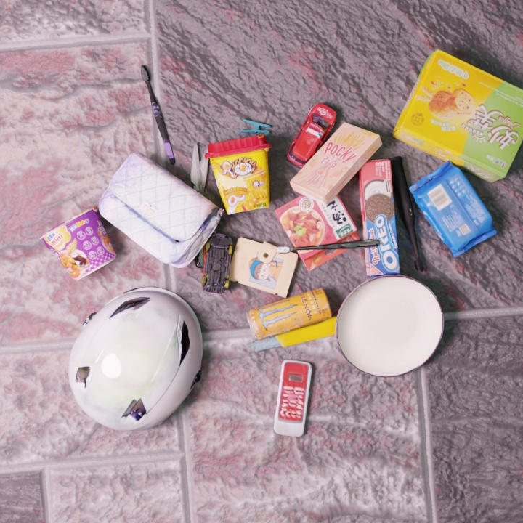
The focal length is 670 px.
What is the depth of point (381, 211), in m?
1.161
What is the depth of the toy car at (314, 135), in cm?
119.6
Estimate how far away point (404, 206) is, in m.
1.194
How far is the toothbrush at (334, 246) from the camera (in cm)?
116.0
